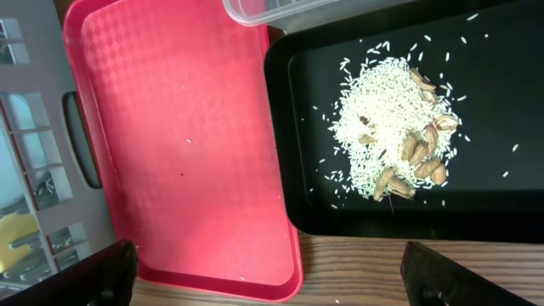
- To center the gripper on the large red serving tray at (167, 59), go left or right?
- left
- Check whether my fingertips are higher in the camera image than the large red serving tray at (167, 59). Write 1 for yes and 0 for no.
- 0
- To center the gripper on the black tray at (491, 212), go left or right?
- right
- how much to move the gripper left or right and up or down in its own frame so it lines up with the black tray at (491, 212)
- 7.6 inches to the right / 3.0 inches down
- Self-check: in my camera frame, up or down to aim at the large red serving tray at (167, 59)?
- up
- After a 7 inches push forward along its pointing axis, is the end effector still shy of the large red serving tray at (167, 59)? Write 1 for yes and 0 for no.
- 1
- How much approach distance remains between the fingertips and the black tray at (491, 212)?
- about 4.9 inches
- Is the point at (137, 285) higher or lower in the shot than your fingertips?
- lower
